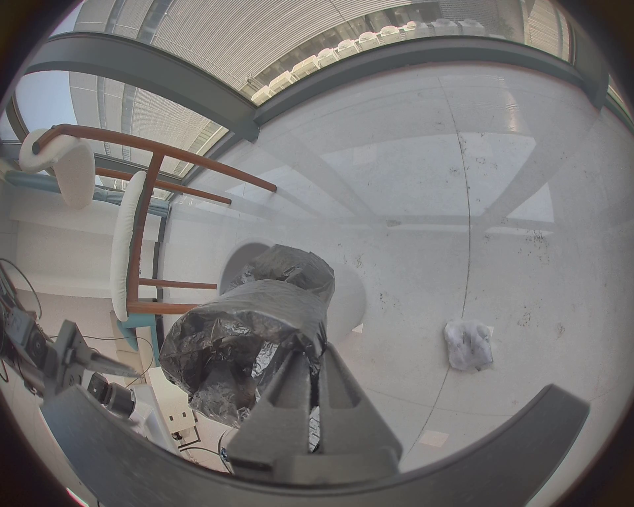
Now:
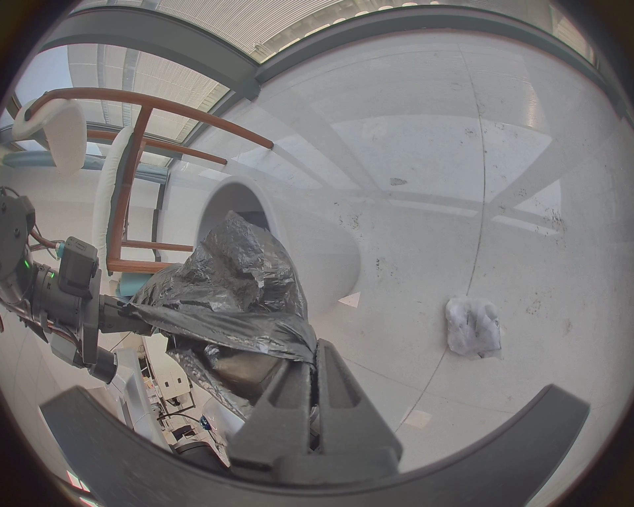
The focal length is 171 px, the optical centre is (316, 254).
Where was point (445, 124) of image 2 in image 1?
[433, 166]
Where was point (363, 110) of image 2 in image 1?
[359, 156]
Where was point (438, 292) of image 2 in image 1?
[436, 317]
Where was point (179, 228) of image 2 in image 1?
[182, 263]
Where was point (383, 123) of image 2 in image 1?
[377, 168]
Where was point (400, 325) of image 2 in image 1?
[405, 349]
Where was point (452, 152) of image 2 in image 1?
[440, 192]
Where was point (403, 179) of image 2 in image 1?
[398, 220]
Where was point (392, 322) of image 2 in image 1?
[398, 348]
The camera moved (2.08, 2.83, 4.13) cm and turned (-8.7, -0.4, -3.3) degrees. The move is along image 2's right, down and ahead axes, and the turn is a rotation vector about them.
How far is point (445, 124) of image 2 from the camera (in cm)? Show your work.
In image 1: (433, 166)
Lens distortion: too large to triangulate
Estimated depth ≈ 23.2 cm
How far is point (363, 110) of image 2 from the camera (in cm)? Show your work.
In image 1: (359, 156)
Lens distortion: too large to triangulate
Estimated depth ≈ 32.8 cm
